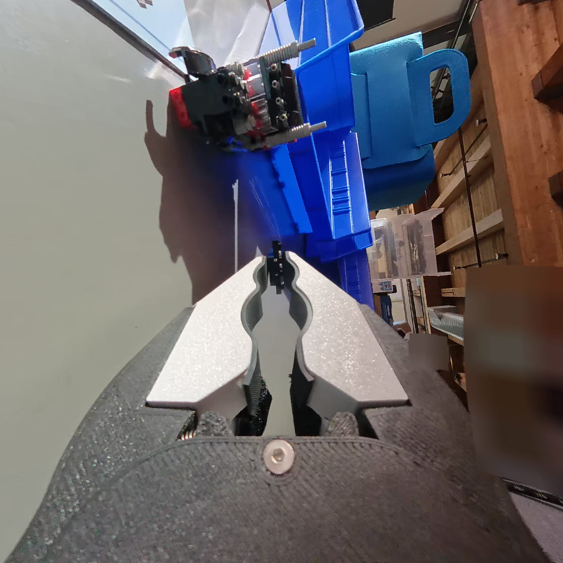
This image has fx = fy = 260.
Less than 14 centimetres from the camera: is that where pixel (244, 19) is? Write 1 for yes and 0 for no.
0
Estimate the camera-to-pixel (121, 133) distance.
9.6 centimetres
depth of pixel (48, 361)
6.5 centimetres
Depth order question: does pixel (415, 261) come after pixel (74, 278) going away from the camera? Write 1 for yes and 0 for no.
1
